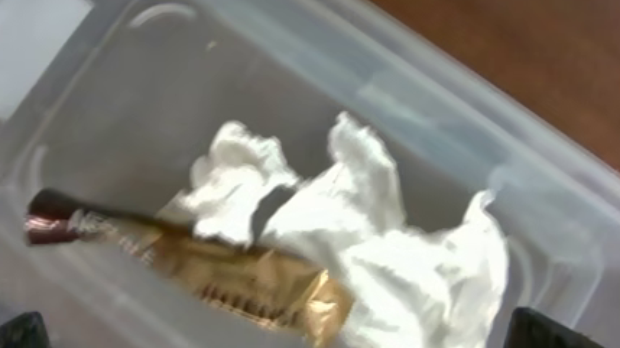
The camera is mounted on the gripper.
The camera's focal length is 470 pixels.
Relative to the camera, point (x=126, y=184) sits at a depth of 10.6 inches.
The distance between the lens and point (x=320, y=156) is 10.4 inches.
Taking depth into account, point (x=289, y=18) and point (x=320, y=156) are 3.2 inches apart.
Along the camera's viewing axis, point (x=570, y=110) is 10.5 inches out.
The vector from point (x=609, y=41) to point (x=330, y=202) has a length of 7.2 inches.
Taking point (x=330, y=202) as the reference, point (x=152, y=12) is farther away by 1.5 inches.
